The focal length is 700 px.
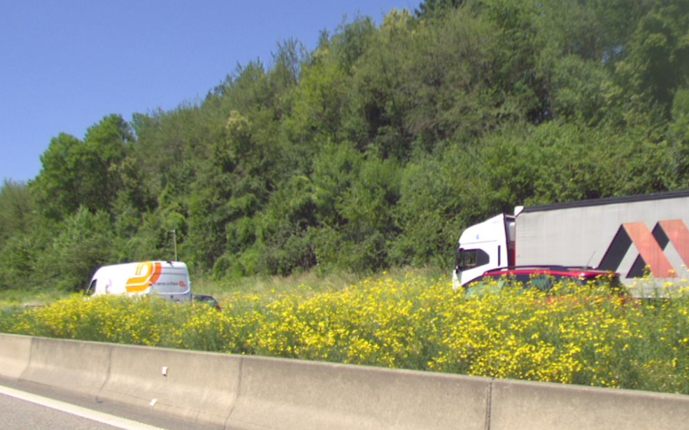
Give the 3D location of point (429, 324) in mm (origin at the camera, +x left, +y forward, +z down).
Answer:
(-830, 6705, 1031)

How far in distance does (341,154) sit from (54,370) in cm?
3813

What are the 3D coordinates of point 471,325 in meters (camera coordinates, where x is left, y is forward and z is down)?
(-1.16, 6.24, 0.97)

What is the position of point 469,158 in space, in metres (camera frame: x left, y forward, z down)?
(-7.18, 40.39, -3.13)

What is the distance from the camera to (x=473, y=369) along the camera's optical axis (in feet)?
19.6

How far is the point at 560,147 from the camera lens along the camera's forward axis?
34.6 metres

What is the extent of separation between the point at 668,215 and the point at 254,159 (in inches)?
1957

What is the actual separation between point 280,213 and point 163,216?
90.2 ft

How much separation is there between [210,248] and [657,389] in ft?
210

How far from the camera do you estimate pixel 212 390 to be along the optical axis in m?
8.22

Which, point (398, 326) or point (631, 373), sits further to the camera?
point (398, 326)

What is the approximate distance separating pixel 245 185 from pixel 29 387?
172 feet

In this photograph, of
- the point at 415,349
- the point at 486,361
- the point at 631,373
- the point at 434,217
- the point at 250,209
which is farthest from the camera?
the point at 250,209

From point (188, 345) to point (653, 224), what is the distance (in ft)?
48.8

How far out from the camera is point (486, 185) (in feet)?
119

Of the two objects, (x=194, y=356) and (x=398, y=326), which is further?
(x=194, y=356)

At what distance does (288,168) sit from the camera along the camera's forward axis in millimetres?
62306

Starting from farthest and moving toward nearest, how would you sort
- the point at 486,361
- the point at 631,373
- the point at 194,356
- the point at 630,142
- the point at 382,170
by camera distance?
the point at 382,170, the point at 630,142, the point at 194,356, the point at 486,361, the point at 631,373

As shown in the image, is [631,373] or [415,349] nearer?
[631,373]

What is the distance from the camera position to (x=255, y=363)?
25.2ft

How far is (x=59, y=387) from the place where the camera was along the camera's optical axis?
37.1ft

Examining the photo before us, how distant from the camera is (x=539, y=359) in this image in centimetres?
552

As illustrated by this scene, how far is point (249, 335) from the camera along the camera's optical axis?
9067mm
